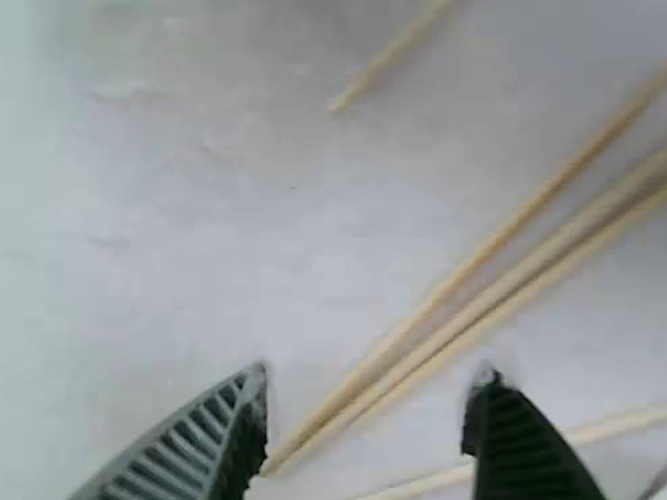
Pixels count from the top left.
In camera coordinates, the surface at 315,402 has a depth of 20.9 cm.
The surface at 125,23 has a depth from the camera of 18.4 cm.
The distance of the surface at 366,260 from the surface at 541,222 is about 5.2 cm.
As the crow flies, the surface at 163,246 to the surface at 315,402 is 7.4 cm.
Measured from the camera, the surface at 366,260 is 19.3 cm away.
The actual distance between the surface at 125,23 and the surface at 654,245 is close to 16.9 cm.
